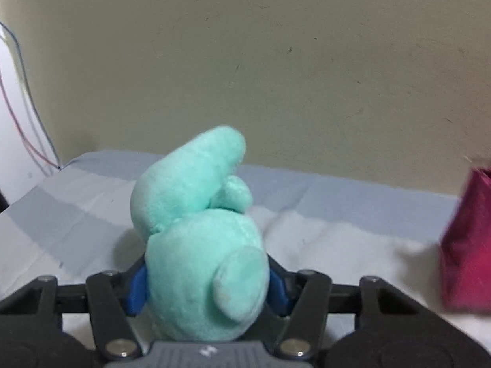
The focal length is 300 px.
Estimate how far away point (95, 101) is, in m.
0.36
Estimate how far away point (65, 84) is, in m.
0.38
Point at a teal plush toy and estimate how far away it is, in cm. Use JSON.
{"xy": [205, 255], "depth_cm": 9.9}
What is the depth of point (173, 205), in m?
0.13
